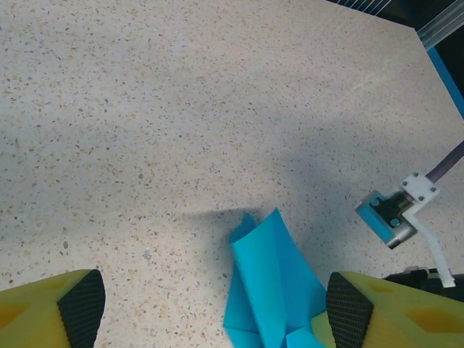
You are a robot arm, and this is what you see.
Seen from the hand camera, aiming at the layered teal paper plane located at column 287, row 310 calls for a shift down.
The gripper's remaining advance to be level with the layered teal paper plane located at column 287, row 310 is one hundred nineteen millimetres.
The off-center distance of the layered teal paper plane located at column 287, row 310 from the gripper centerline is sixty-four millimetres right.
